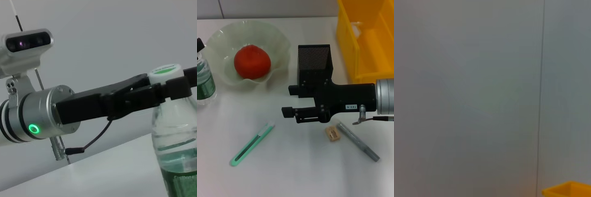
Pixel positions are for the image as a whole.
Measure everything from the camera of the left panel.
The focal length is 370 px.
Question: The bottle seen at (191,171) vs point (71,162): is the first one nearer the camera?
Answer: Yes

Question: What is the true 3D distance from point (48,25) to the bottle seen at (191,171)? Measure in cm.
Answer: 46.0 centimeters

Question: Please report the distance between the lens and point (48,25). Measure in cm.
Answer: 73.4 centimeters

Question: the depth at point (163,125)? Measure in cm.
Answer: 38.4 centimeters

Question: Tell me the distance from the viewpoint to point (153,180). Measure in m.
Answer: 0.599 meters

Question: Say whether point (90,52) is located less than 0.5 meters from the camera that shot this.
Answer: No

